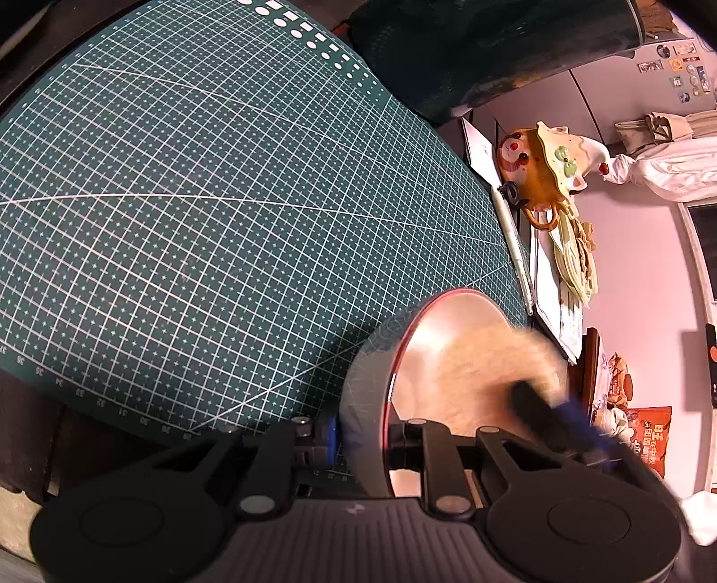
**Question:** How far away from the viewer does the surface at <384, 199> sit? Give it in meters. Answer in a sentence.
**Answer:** The surface at <384, 199> sits 0.202 meters from the camera.

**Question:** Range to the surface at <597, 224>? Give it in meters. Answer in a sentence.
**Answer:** The surface at <597, 224> has a depth from the camera of 1.185 meters.

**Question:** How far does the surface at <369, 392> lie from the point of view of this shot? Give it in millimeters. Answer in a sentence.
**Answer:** In camera coordinates, the surface at <369, 392> has a depth of 112 millimeters.

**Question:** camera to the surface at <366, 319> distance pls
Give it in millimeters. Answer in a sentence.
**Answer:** From the lens, the surface at <366, 319> is about 184 millimeters away.

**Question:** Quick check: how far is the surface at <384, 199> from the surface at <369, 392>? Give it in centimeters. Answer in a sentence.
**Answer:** The distance of the surface at <384, 199> from the surface at <369, 392> is about 13.8 centimeters.

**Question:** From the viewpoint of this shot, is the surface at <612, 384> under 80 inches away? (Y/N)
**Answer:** Y

